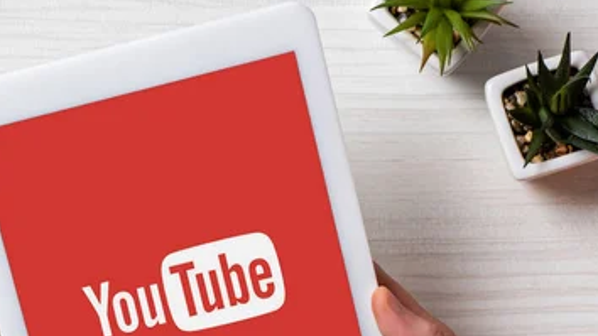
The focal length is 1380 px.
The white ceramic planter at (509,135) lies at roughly 69.2 centimetres from the camera.
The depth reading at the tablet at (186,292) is 62.0 centimetres.
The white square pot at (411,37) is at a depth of 70.0 centimetres.
